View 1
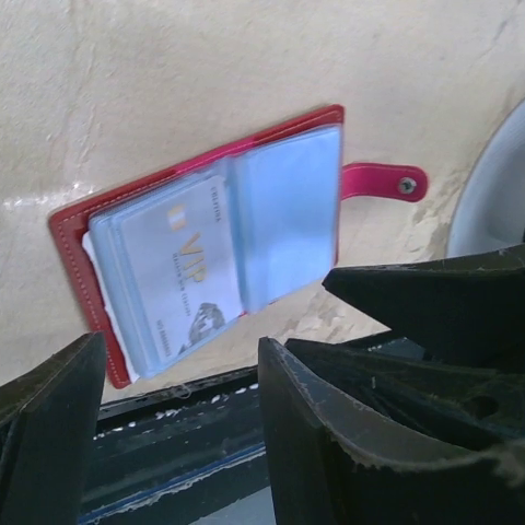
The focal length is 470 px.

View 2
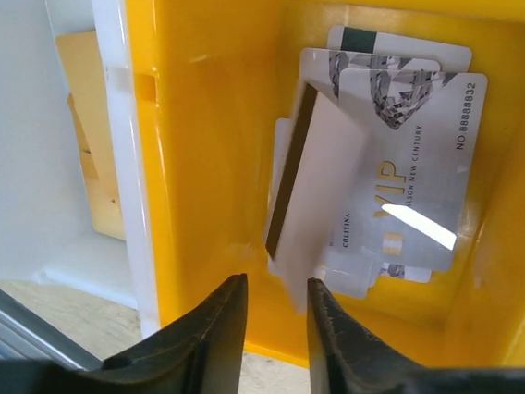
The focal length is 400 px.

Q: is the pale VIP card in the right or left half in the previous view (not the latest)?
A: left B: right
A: A
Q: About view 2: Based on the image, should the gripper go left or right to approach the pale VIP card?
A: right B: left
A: A
